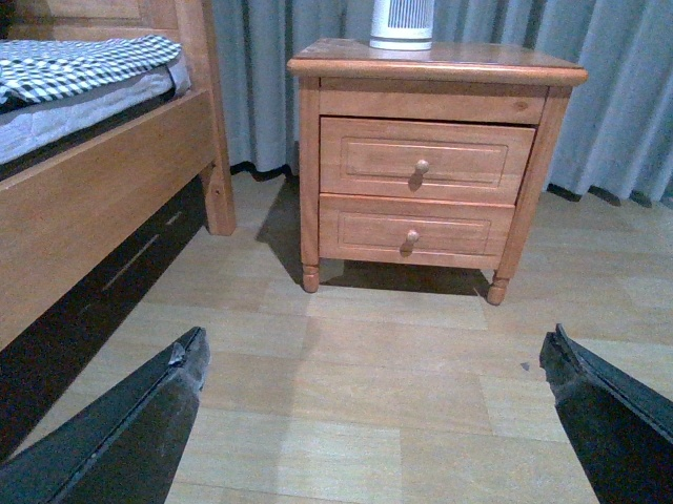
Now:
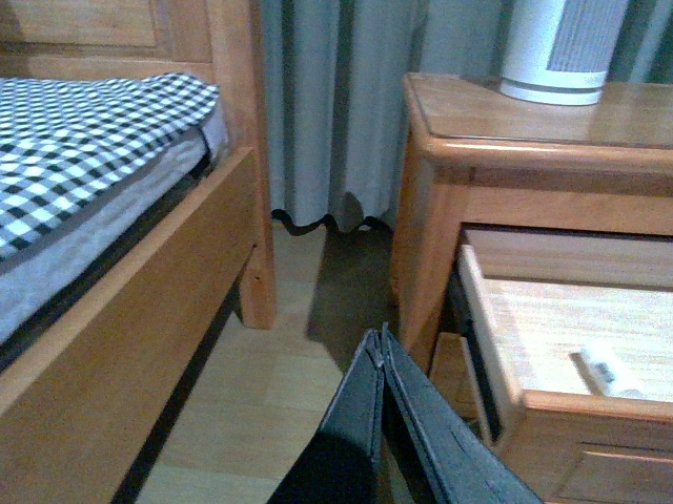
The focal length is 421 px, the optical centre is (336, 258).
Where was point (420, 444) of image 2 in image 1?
on the gripper
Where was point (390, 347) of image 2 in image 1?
on the gripper
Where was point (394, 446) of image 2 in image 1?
on the gripper
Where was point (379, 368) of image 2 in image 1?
on the gripper
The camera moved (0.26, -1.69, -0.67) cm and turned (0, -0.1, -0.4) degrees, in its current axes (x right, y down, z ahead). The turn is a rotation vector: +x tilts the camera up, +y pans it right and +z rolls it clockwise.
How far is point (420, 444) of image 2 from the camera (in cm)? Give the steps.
Match in image 1: it moves with the camera, so can't triangulate
Depth by eye ≈ 6.7 cm
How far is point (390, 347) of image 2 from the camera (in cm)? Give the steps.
Match in image 1: it moves with the camera, so can't triangulate
Depth by eye ≈ 9.2 cm
